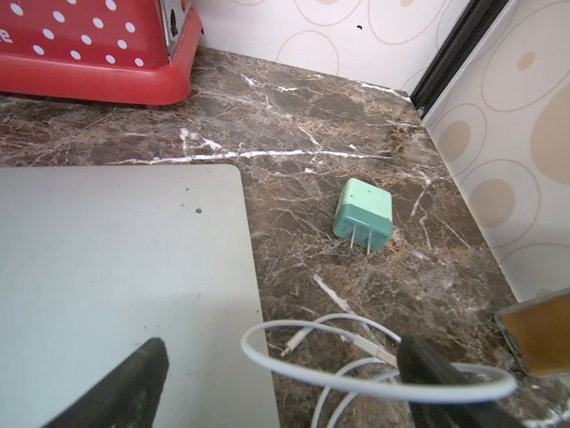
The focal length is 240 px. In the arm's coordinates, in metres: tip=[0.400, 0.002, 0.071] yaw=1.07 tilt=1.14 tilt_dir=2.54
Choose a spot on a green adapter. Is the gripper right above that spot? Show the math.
Green adapter: at (362, 222)
Where the gripper would land: (266, 366)
Offset right in the image ≈ 0.067 m
Offset up in the image ≈ 0.089 m
Image right, in the arm's axes = (cos(yaw), sin(yaw)) = (cos(1.07), sin(1.07)) = (0.480, 0.877)
Image up, in the arm's axes = (-sin(yaw), cos(yaw)) = (-0.877, 0.480)
Move = offset right × image right + offset up × image up = 0.067 × (0.480, 0.877) + 0.089 × (-0.877, 0.480) = (-0.046, 0.101) m
Target = tip + move = (0.400, 0.002) + (-0.046, 0.101) = (0.354, 0.103) m
Distance to move = √((-0.046)² + 0.101²) = 0.111 m
Lined up (within 0.02 m)? 0.111 ≥ 0.02, so no
